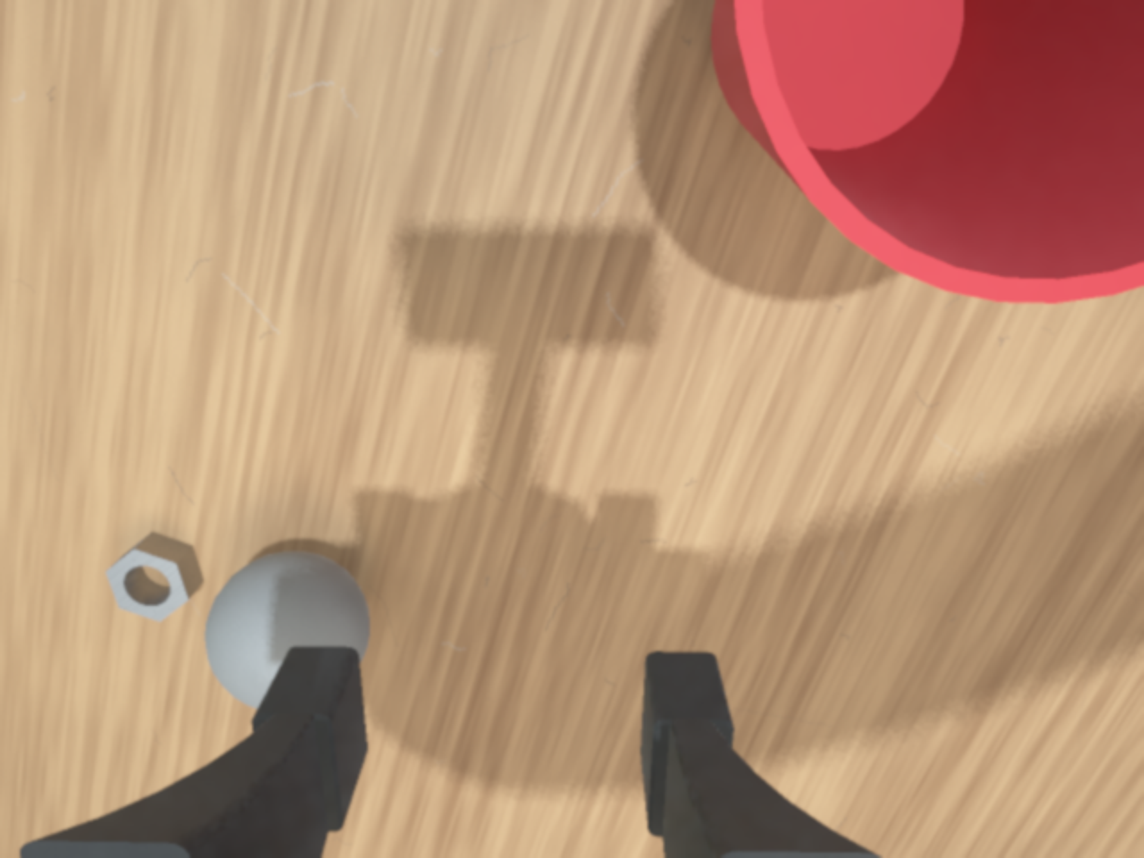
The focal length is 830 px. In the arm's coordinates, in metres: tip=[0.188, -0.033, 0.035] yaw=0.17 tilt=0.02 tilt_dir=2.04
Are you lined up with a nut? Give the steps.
Nut: pixel (143, 588)
Spot straight below the gripper: (536, 456)
Offset right in the picture: about -0.106 m
Offset up in the picture: about -0.039 m
Picture right, in the arm's axes = (cos(yaw), sin(yaw)) = (cos(0.17), sin(0.17)) = (0.986, 0.169)
Picture up, in the arm's axes = (-sin(yaw), cos(yaw)) = (-0.169, 0.986)
Move = offset right * picture right + offset up * picture up = -0.106 * (0.986, 0.169) + (-0.039) * (-0.169, 0.986) = (-0.098, -0.056) m
Goal = tip + move = (0.188, -0.033) + (-0.098, -0.056) = (0.090, -0.089) m
Distance to move = sqrt((-0.098)^2 + (-0.056)^2) = 0.113 m
Lined up (within 0.02 m)? 0.113 >= 0.02, so no
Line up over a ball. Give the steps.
Ball: pixel (281, 619)
Spot straight below the gripper: (536, 456)
Offset right in the picture: about -0.058 m
Offset up in the picture: about -0.028 m
Picture right, in the arm's axes = (cos(yaw), sin(yaw)) = (cos(0.17), sin(0.17)) = (0.986, 0.169)
Picture up, in the arm's axes = (-sin(yaw), cos(yaw)) = (-0.169, 0.986)
Move = offset right * picture right + offset up * picture up = -0.058 * (0.986, 0.169) + (-0.028) * (-0.169, 0.986) = (-0.052, -0.037) m
Goal = tip + move = (0.188, -0.033) + (-0.052, -0.037) = (0.136, -0.070) m
Distance to move = sqrt((-0.052)^2 + (-0.037)^2) = 0.064 m
Lined up before the move (within 0.02 m)? 0.064 >= 0.02, so no
